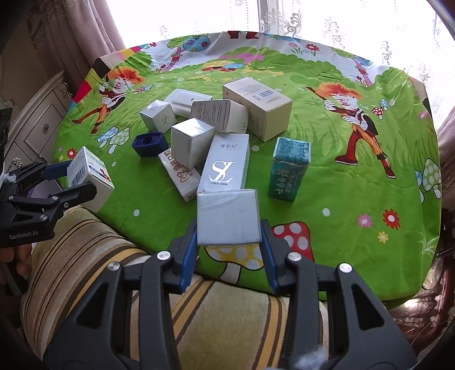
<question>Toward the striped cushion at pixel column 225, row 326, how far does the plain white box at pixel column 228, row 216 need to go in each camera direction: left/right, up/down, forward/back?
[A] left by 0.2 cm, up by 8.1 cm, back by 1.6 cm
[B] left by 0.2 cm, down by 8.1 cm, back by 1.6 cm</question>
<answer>[B]</answer>
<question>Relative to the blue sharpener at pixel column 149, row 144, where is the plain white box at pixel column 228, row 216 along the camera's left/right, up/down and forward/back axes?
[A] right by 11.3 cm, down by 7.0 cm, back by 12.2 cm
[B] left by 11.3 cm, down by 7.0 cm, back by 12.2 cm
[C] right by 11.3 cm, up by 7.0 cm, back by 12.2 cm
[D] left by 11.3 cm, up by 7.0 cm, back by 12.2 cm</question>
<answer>[A]</answer>
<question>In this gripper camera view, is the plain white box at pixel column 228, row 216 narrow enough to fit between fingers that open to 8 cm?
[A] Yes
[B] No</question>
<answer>[A]</answer>
